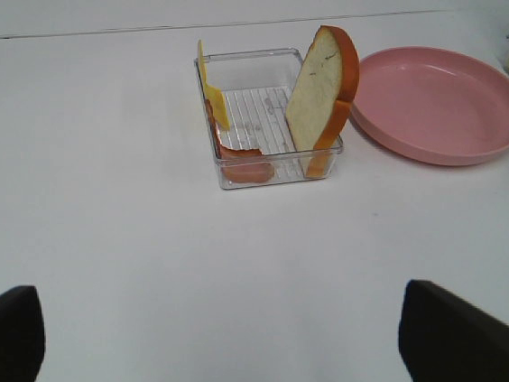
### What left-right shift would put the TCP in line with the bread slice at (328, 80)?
Right by 10.9 centimetres.

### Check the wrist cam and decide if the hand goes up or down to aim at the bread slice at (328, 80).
Up.

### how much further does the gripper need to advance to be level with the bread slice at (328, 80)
34.5 centimetres.

